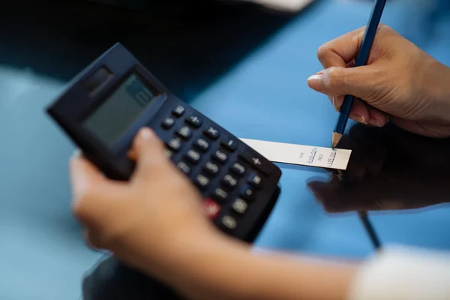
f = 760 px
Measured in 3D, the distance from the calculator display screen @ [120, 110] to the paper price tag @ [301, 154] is 14 cm.
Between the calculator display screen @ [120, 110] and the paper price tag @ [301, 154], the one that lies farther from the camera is the paper price tag.
